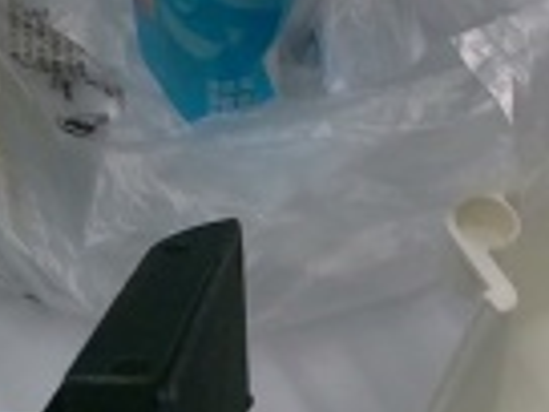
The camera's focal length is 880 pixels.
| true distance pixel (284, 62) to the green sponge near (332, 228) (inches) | Green sponge not visible. |
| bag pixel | (191, 78) |
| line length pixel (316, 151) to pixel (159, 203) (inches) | 1.7 |
